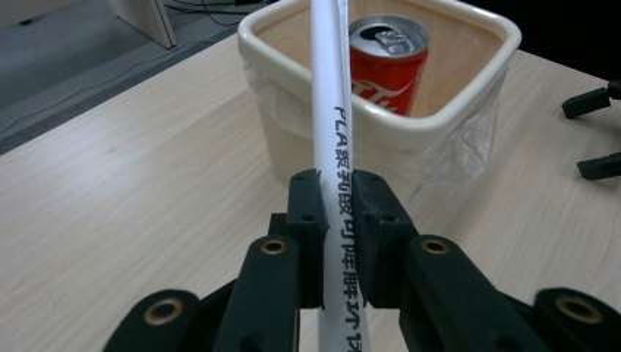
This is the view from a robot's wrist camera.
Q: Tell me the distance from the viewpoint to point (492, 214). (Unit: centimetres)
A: 31 centimetres
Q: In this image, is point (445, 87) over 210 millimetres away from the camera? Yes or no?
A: Yes
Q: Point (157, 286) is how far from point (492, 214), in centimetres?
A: 31 centimetres
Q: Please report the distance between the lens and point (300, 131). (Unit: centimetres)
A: 22 centimetres
